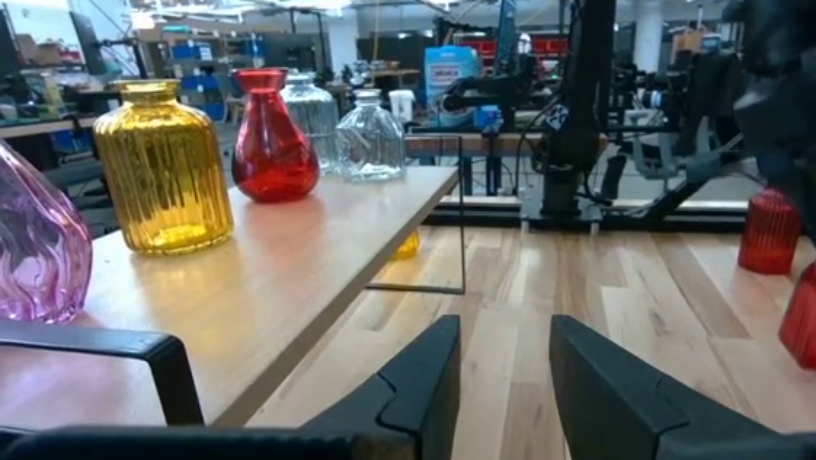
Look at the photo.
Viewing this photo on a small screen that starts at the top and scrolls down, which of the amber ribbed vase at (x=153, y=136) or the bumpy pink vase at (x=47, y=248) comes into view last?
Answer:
the bumpy pink vase
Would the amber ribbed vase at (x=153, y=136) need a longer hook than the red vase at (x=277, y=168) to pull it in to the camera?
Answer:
no
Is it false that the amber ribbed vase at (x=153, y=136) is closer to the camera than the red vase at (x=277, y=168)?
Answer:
no
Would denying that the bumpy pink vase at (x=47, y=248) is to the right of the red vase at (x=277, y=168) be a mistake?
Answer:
no
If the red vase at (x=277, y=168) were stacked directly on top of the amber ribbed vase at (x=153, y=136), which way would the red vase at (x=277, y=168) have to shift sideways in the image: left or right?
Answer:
left
